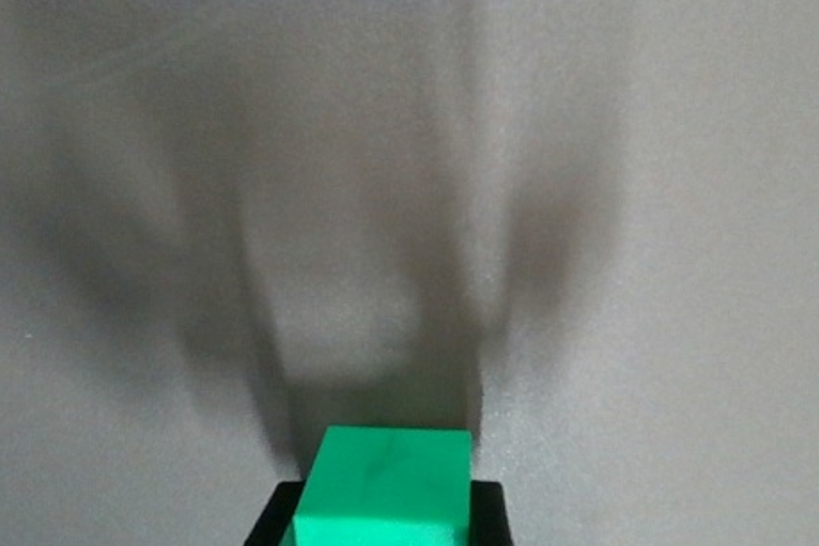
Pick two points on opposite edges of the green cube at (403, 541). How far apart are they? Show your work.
Real size ≈ 3.2 cm
Edges: (296, 539), (465, 543)
Apparent size = √((465 - 296)² + (543 - 539)²) = 169 px
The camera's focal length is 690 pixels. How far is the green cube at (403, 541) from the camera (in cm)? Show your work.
Depth = focal length · real size / apparent size = 690 · 3.2 / 169 = 13.1 cm
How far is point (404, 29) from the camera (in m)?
0.136
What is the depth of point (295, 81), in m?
0.139
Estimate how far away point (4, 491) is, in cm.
17.5
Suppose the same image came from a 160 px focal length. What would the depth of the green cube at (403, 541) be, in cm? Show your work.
Depth = focal length · real size / apparent size = 160 · 3.2 / 169 = 3.0 cm
